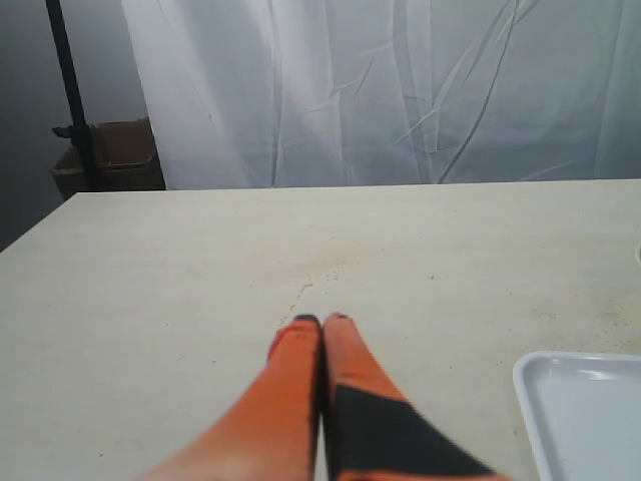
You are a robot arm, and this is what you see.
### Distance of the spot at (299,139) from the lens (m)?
0.839 meters.

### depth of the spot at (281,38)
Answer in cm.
The camera is 77.6 centimeters from the spot at (281,38).

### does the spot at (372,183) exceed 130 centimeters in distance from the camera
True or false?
False.

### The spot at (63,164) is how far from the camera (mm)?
961 millimeters from the camera.

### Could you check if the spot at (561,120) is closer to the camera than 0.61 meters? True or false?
False.

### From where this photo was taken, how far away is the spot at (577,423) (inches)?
Approximately 13.2 inches.

